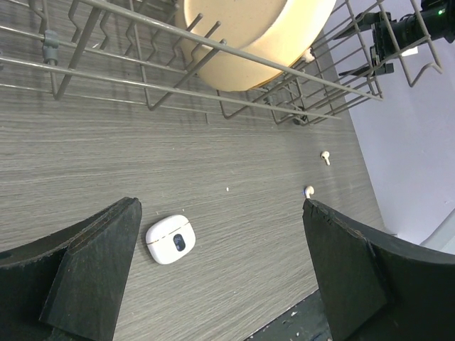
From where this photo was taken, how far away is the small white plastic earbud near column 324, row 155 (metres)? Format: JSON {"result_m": 0.592}
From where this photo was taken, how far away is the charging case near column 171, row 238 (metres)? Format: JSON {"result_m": 0.290}
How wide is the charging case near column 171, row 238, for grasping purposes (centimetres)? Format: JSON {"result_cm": 5.1}
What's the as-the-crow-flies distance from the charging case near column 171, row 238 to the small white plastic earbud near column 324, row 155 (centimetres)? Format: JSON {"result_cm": 41.4}
